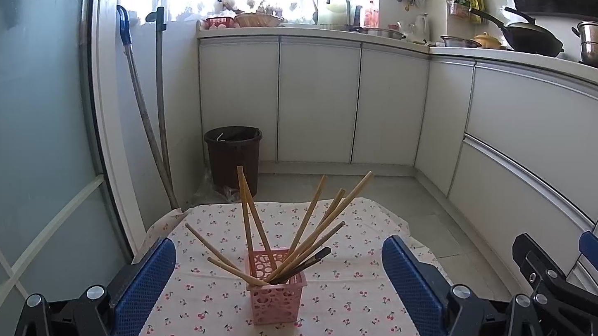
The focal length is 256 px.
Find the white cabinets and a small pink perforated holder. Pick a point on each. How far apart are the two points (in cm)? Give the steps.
White cabinets: at (317, 101), depth: about 123.2 cm
Small pink perforated holder: at (278, 289), depth: about 29.7 cm
Offset across the image: about 52.0 cm
Depth offset = 123.2 - 29.7 = 93.5 cm
Distance = sqrt(offset across the image^2 + depth offset^2) = sqrt(52.0^2 + 93.5^2) = 107.0 cm
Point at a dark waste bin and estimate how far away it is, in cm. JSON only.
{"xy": [233, 158], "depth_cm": 105.3}
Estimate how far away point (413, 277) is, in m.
0.081
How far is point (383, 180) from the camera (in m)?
1.376
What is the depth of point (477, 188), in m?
0.803
